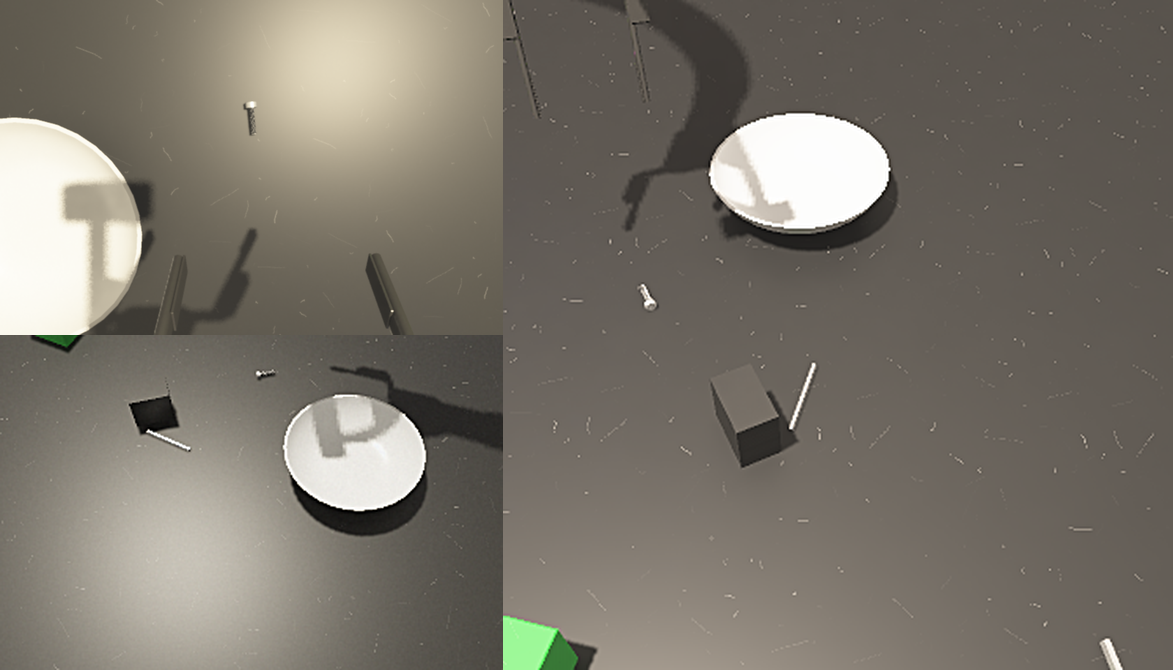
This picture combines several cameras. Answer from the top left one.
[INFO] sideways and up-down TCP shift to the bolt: 10 mm left; 5 mm up
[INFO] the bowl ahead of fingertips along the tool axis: 120 mm
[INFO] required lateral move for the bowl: left
